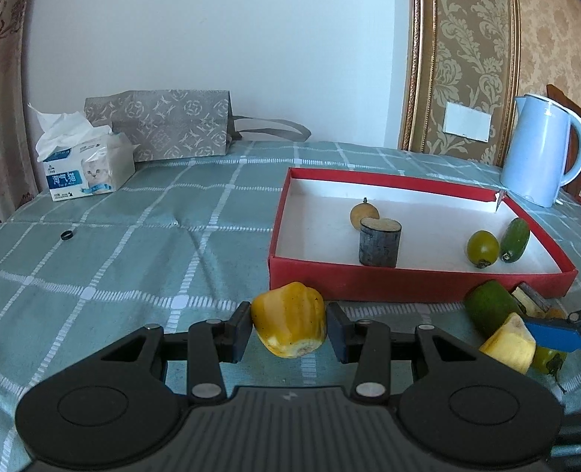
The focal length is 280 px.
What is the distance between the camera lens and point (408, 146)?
2.194 feet

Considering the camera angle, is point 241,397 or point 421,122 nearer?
point 241,397

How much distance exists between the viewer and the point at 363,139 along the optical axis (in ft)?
2.482

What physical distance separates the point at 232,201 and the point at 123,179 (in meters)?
0.199

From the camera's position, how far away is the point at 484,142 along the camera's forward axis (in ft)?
2.177

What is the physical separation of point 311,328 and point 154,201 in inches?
11.19

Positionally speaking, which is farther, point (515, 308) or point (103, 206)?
point (103, 206)

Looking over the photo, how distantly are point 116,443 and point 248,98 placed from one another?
2.540 feet

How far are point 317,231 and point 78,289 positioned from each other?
0.229 meters

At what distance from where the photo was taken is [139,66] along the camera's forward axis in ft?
1.981

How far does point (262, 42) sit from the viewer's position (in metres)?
0.607

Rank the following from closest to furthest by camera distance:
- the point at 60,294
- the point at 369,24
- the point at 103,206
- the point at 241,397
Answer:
the point at 241,397, the point at 60,294, the point at 103,206, the point at 369,24

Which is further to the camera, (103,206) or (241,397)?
(103,206)

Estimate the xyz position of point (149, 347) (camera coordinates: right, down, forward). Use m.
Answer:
(-0.046, 0.036, 0.078)

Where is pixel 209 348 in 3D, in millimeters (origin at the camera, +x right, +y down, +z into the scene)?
(-25, 34, 78)

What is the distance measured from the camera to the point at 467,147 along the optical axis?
674mm

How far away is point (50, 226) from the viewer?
0.262 metres

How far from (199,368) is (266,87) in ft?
2.448

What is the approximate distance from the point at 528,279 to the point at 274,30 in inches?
29.57

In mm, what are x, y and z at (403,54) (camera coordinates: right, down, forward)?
(291, -471, 568)

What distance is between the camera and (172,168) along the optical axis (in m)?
0.428

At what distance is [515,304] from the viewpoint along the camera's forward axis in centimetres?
15.0

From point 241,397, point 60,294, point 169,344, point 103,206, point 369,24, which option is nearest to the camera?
point 241,397
